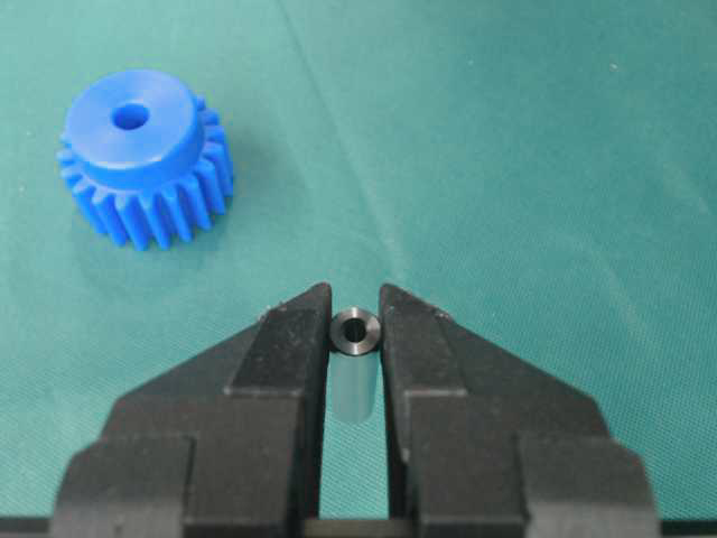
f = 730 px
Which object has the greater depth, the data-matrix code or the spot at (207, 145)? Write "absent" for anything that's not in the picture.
absent
The shaft and the spot at (270, 499): which one is nearer to the camera? Write "absent" for anything that's not in the picture.
spot at (270, 499)
closer to camera: the spot at (569, 302) or the spot at (695, 500)?
spot at (695, 500)
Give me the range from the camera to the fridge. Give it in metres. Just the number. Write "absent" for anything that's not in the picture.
absent
